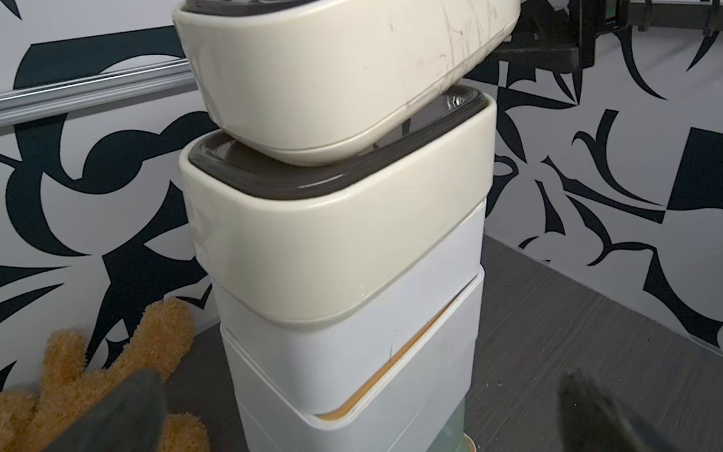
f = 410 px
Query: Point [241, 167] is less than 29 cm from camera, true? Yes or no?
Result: yes
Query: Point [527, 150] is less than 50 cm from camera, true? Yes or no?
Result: no
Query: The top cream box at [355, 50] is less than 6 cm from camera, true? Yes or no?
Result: no
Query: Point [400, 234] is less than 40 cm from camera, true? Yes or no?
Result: yes
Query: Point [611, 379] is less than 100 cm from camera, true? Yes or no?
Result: yes
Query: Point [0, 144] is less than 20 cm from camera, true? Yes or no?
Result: no
